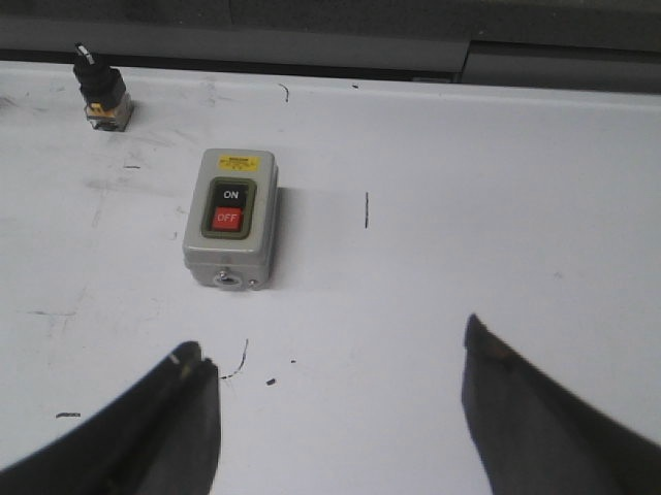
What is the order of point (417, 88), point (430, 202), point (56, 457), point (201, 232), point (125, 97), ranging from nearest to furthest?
point (56, 457) → point (201, 232) → point (430, 202) → point (125, 97) → point (417, 88)

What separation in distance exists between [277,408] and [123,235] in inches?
7.33

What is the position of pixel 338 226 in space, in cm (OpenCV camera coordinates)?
(0.9, -0.7, 41.6)

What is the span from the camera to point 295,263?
39.5 cm

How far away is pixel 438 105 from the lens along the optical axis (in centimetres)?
49.9

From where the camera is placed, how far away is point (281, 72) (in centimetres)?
52.2

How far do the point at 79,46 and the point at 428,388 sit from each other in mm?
376

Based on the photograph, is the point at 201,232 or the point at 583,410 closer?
the point at 583,410

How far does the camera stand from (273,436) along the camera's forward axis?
12.76 inches

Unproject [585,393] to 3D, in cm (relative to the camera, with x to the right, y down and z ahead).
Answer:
(17.3, 10.6, 34.4)

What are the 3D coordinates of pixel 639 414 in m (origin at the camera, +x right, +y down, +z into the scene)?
(0.205, 0.118, 0.337)

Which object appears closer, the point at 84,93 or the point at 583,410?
the point at 583,410

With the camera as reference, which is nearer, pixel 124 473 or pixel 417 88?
pixel 124 473

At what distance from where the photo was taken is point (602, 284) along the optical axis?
0.392 meters

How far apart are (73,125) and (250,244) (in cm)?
24.5

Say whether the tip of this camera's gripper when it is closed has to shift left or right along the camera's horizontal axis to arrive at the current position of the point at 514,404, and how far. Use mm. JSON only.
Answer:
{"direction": "right", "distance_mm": 29}

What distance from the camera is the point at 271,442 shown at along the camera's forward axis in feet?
1.055

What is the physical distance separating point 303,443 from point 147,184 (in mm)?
250

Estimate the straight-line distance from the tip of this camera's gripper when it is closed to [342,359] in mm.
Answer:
243

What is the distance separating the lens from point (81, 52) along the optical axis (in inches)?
16.22

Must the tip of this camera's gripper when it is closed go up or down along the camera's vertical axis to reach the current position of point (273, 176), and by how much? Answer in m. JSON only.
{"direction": "up", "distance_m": 0.076}

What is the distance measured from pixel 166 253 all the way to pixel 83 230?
0.072 metres

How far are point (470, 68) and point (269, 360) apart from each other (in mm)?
349

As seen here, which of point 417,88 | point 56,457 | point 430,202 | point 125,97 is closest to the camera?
point 56,457

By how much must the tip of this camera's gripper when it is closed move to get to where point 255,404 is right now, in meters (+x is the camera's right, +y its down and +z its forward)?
(-0.050, 0.079, 0.218)

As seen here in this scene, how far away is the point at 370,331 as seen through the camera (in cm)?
36.5

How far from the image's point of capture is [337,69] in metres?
0.519
